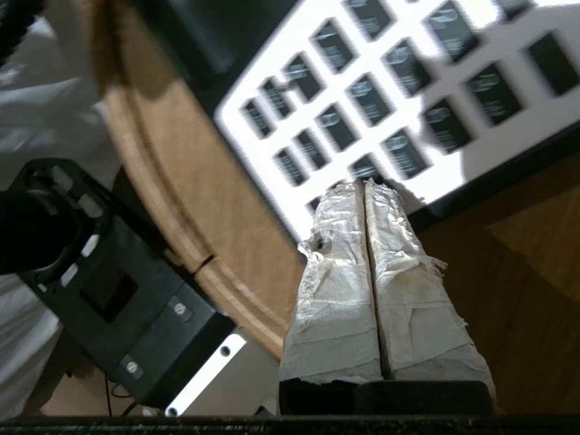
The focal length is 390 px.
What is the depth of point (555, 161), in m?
0.105
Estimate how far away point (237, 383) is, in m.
0.375
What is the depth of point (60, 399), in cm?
149.1
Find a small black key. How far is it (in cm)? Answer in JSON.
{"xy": [488, 86], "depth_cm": 10.3}
